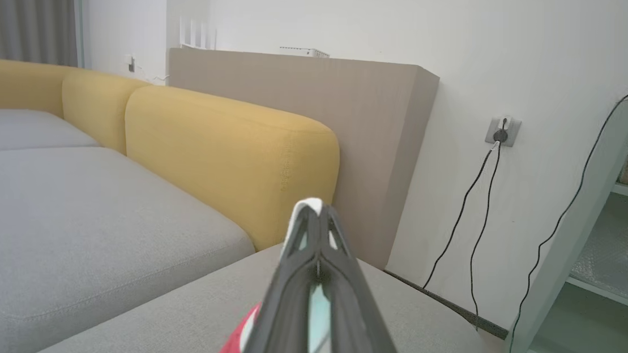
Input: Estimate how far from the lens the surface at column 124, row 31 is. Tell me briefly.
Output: It's about 79.4in away.
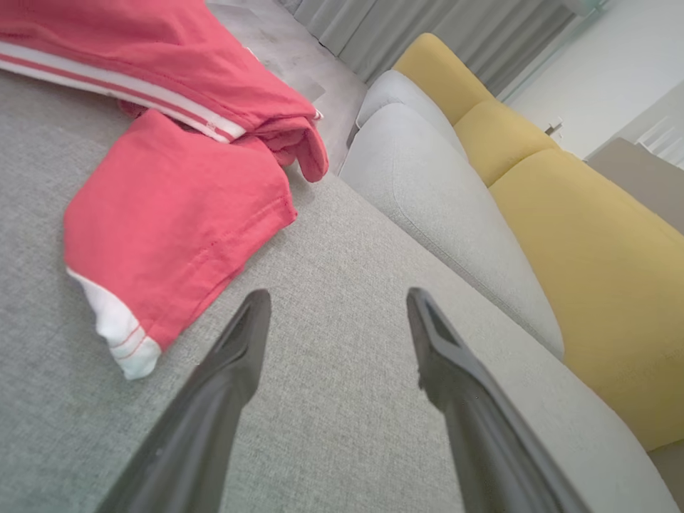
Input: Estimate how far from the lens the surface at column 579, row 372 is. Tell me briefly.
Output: It's about 29.6in away.
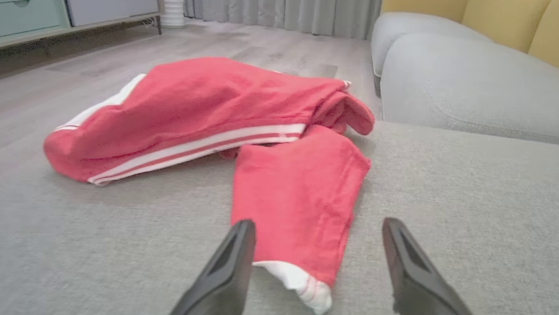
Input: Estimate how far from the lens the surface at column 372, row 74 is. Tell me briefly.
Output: It's about 87.4in away.
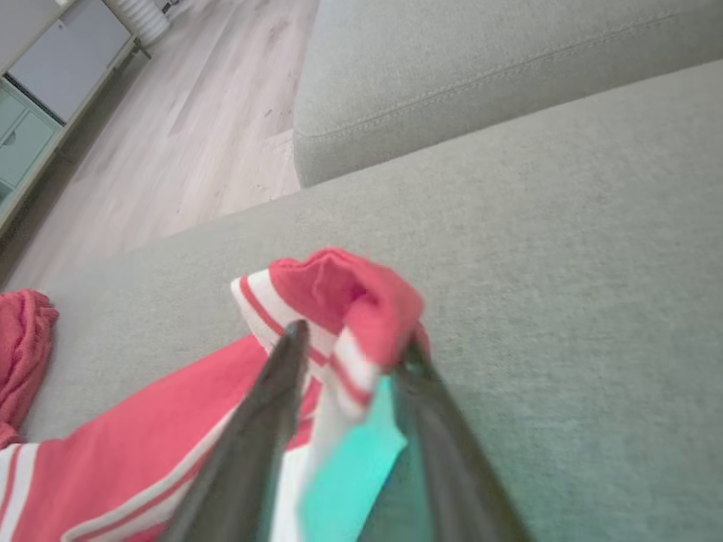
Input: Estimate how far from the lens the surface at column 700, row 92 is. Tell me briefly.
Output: It's about 8.6in away.
